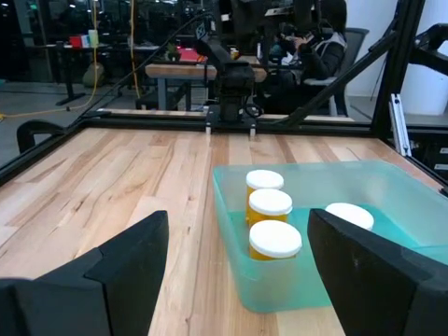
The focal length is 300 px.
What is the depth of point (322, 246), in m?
0.09
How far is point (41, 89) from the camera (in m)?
4.42
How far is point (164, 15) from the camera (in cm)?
380.3
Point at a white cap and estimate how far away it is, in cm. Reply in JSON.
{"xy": [352, 213], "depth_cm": 31.1}
